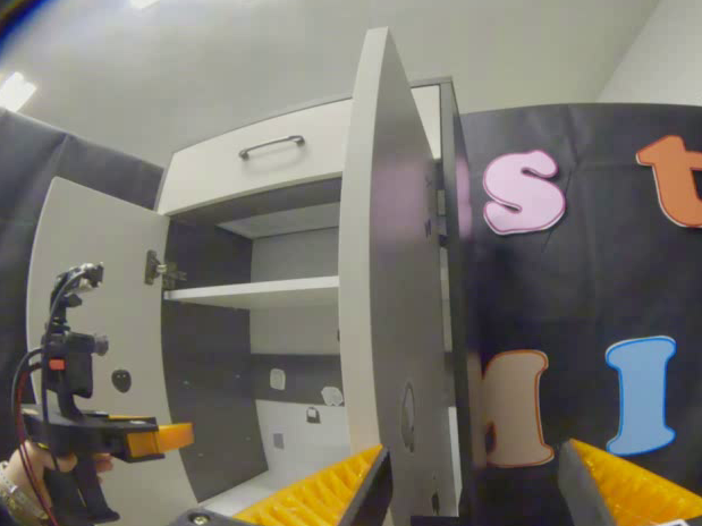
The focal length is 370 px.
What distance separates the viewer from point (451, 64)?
153.0 centimetres

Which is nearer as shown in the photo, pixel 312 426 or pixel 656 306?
pixel 656 306

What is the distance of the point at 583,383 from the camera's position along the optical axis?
508 mm

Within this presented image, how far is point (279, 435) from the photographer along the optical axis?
0.732 metres

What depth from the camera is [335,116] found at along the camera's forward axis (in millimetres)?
495

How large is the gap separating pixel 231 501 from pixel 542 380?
66.8cm

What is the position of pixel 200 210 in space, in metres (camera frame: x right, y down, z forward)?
(-0.263, -0.103, 0.578)

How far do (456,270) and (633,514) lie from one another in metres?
0.298

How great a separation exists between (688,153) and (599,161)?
0.837 feet

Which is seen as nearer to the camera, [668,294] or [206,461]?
[668,294]

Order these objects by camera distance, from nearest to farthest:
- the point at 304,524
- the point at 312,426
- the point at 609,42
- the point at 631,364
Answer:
the point at 304,524, the point at 631,364, the point at 312,426, the point at 609,42

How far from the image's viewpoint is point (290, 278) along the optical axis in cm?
78.0

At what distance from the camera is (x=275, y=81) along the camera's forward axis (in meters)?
1.633

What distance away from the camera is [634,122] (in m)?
0.605

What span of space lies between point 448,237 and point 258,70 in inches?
67.03

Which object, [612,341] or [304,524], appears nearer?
[304,524]

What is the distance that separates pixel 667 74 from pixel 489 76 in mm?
905

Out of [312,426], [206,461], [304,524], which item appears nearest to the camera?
[304,524]

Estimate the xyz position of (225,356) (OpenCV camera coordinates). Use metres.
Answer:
(-0.277, 0.208, 0.715)

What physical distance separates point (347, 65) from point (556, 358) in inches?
66.70

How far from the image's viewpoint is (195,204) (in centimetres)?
56.0

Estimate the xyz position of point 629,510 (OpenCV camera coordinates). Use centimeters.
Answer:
(7.2, 8.1, 5.6)

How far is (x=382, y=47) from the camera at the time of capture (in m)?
0.194
